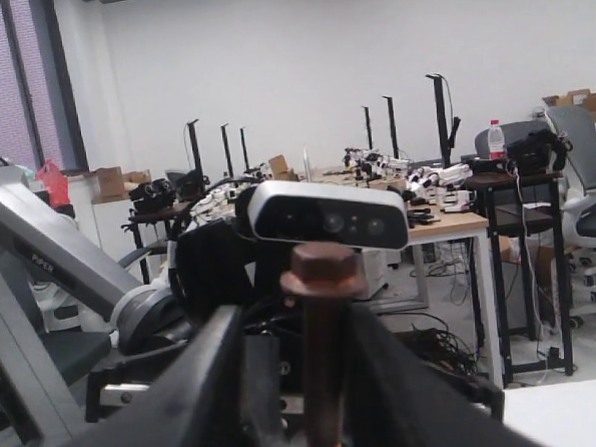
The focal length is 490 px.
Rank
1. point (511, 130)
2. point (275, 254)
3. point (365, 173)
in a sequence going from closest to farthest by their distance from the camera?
point (275, 254) < point (511, 130) < point (365, 173)

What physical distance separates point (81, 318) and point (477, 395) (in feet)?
7.828

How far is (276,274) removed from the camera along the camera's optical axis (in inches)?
9.05

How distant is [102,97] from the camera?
5.046 meters

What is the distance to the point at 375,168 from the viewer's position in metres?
3.406

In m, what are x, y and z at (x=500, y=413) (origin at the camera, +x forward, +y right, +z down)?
(0.204, 0.082, 0.077)

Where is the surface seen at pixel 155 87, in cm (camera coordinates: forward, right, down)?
(509.0, -149.1, -142.3)

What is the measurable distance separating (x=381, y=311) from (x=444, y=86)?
1462 millimetres

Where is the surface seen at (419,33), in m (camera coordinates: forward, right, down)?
(4.674, 1.159, -1.817)

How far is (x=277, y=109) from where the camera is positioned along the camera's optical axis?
4.961m

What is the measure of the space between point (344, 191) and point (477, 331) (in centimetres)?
237.8

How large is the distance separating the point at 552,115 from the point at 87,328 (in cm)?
242.2

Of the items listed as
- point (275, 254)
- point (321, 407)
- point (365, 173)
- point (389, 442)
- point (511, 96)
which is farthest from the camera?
point (511, 96)

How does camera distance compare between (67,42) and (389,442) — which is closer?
(389,442)

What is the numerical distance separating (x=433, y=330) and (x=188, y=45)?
3.987 metres

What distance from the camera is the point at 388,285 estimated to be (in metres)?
3.467

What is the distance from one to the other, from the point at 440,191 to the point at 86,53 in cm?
425.5

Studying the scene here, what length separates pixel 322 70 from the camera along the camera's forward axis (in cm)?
484.1

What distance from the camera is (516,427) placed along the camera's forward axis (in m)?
0.639

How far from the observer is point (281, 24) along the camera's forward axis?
481.8cm

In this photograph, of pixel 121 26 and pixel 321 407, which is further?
pixel 121 26

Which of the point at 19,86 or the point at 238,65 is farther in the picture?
the point at 238,65

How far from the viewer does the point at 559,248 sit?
210.5cm
